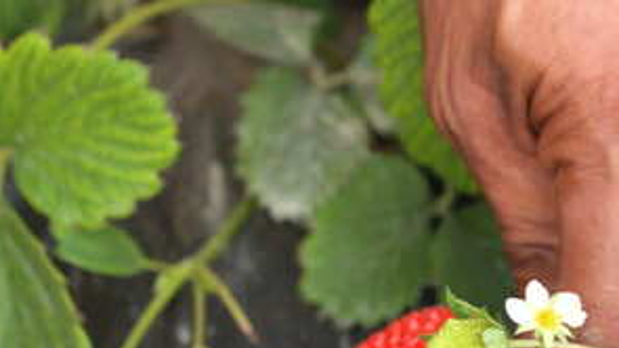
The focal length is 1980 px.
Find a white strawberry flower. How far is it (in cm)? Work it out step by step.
Location: (546, 313)
Edges: (504, 305), (584, 319)
Span in the image = sqrt((584 - 504)**2 + (319 - 305)**2) = 81 px
Physical span ~ 1.3 cm
Depth = focal length * physical span / span in the image = 1980 * 1.3 / 81 = 31.8 cm
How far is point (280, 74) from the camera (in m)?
0.494
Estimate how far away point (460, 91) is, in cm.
38.1
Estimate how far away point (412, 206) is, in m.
0.472
